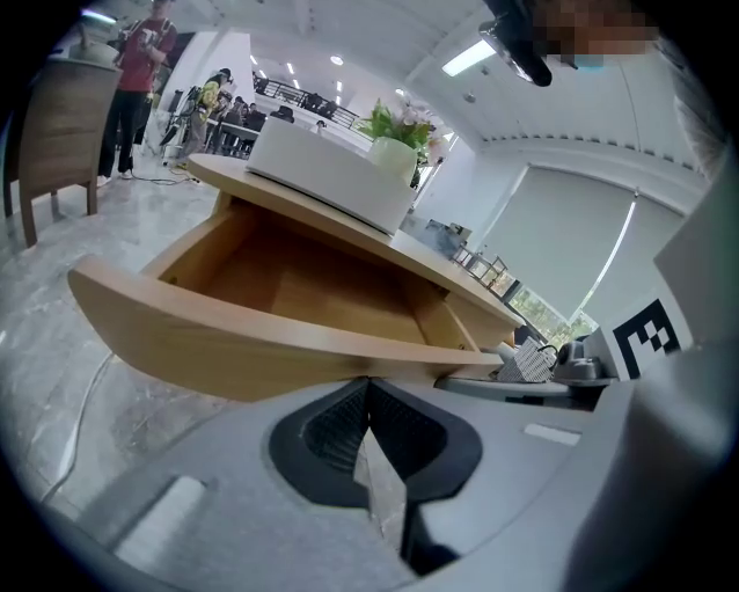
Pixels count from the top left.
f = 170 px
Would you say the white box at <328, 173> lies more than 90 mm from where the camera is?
yes
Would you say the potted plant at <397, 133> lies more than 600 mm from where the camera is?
no
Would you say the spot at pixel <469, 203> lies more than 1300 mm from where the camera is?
yes
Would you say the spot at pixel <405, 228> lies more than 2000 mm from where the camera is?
yes
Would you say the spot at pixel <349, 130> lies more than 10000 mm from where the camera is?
no
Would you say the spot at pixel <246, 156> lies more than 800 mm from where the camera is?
yes
